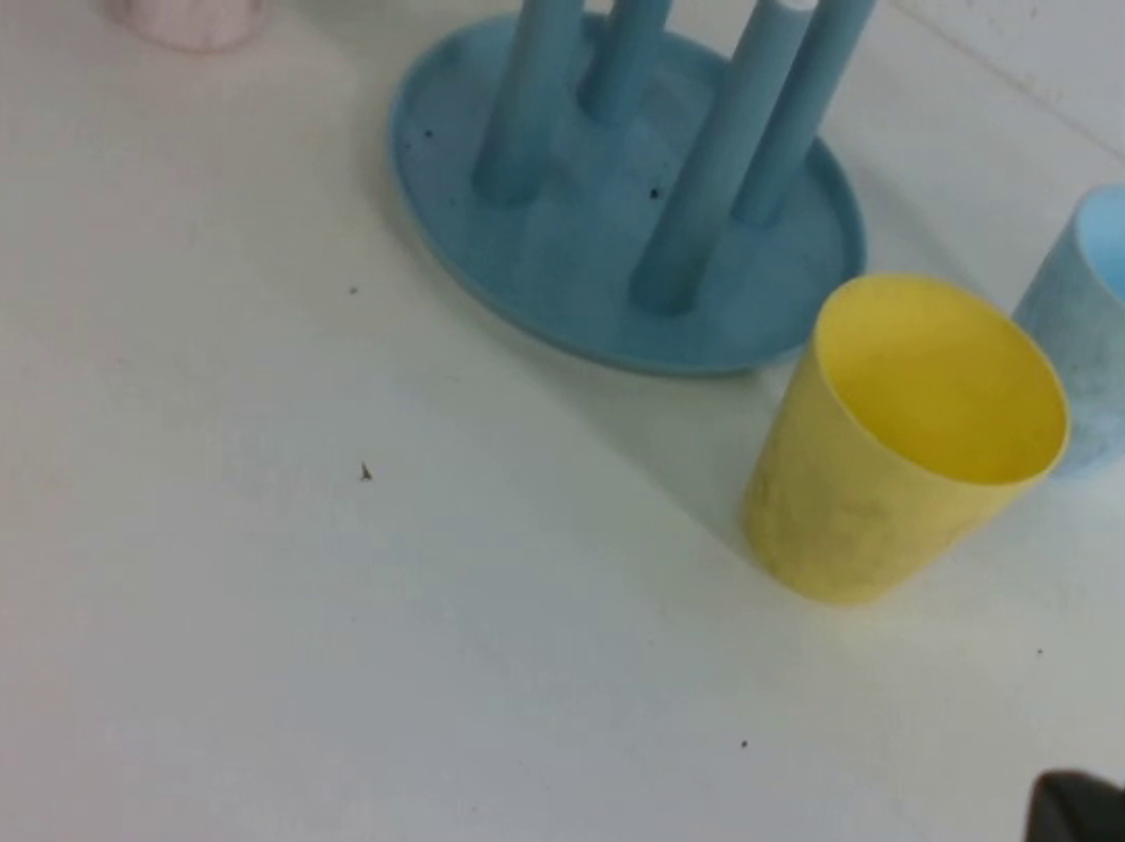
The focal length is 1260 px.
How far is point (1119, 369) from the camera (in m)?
0.411
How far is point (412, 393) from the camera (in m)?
0.405
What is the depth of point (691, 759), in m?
0.361
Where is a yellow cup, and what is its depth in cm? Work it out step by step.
Pixel: (924, 414)
Edges: (849, 602), (978, 298)
Span in pixels = sqrt((978 - 849)^2 + (602 - 298)^2) = 330 px
True span ≈ 10.0 cm
Distance = focal length * true span / span in pixels = 1260 * 10.0 / 330 = 38.2 cm
